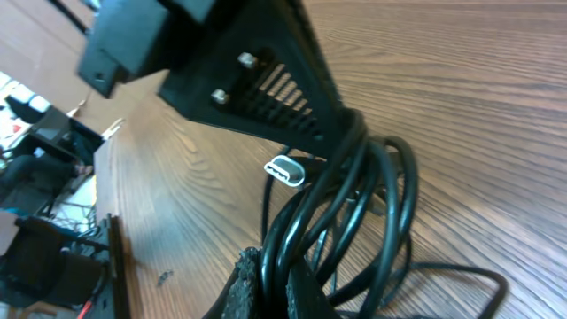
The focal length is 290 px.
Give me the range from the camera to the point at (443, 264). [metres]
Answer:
0.216 m, roughly.
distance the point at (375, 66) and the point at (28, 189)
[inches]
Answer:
Close to 144.8 in.
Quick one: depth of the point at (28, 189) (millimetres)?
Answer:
I'd say 2870 mm.
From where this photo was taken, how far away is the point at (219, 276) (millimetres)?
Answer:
Approximately 334 mm.
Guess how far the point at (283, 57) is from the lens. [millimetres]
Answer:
The point at (283, 57) sits about 112 mm away.
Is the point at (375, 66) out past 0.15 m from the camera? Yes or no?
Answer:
yes
